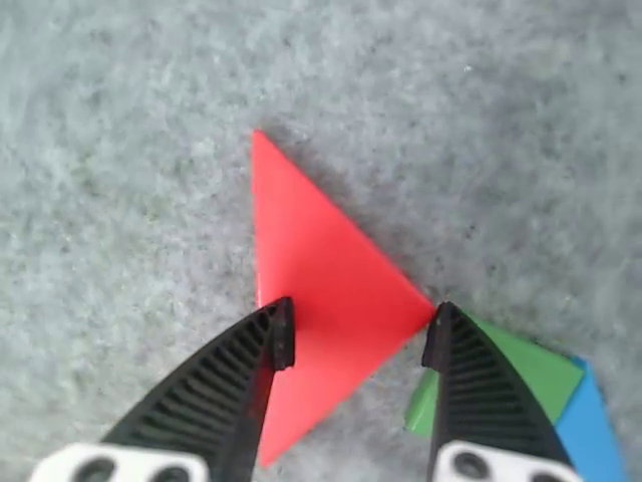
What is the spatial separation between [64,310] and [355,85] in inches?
4.23

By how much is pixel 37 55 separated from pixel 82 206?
0.141ft

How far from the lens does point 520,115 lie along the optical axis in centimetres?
12.1

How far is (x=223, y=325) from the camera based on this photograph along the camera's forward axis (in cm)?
13.4

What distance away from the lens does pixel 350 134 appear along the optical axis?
0.124 metres

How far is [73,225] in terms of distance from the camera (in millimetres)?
132

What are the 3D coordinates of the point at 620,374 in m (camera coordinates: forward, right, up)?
(0.130, 0.083, -0.038)

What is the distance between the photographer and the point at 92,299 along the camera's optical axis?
13.5cm

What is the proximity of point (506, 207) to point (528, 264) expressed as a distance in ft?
0.057

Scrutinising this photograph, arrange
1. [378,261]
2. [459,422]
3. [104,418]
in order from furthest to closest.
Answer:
[104,418]
[378,261]
[459,422]

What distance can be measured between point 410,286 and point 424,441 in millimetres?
51

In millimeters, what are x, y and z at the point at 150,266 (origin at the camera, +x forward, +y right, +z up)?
(132, -53, -7)

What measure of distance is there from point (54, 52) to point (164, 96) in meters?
0.033

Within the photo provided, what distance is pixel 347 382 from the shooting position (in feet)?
0.409

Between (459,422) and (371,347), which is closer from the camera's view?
(459,422)

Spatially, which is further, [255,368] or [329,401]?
[329,401]

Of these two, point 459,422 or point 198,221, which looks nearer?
point 459,422

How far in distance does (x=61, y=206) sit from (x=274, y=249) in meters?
0.064

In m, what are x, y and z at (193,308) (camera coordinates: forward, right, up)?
(0.134, -0.041, -0.020)

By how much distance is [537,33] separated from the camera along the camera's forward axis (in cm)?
11.8

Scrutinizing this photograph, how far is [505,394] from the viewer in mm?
90

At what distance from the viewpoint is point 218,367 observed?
0.095 meters

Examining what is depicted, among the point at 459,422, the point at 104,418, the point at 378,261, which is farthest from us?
the point at 104,418
